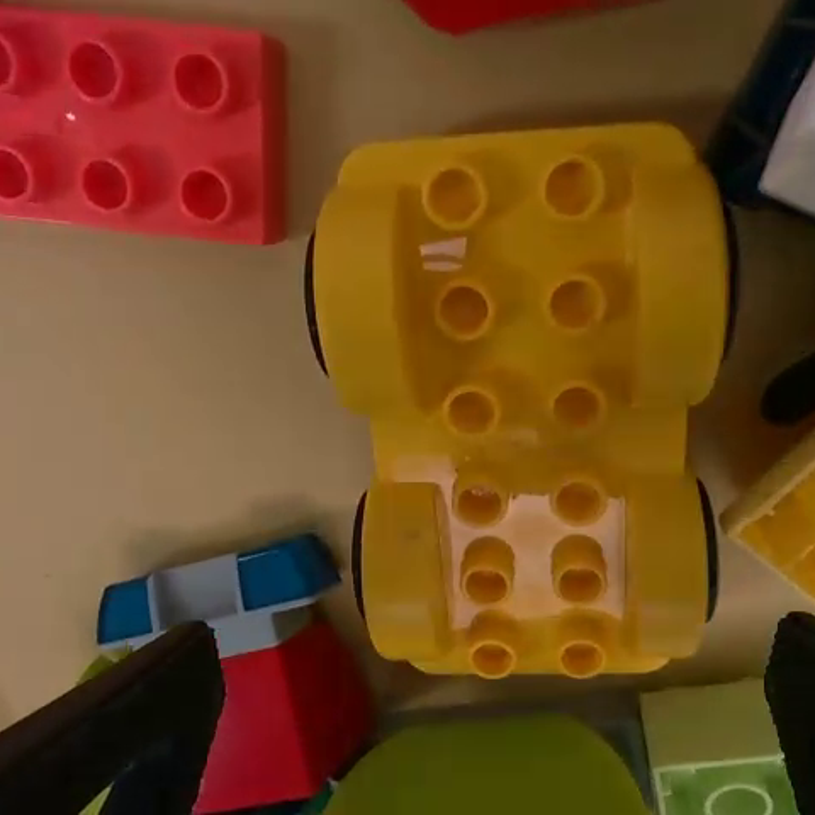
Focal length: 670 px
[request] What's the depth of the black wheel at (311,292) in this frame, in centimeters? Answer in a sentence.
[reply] Looking through the camera, the black wheel at (311,292) is about 9.9 cm away.
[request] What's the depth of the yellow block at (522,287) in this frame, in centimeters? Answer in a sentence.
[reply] Looking through the camera, the yellow block at (522,287) is about 9.9 cm away.
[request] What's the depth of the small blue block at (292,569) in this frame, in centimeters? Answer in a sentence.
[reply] Looking through the camera, the small blue block at (292,569) is about 13.1 cm away.
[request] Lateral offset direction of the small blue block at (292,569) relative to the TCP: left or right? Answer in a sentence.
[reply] Horizontally, the small blue block at (292,569) is offset from the gripper to the left.
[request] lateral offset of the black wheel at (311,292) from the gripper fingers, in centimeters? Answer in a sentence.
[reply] Centering the tool tip on the black wheel at (311,292) calls for a sideways translation of 2.8 cm left.
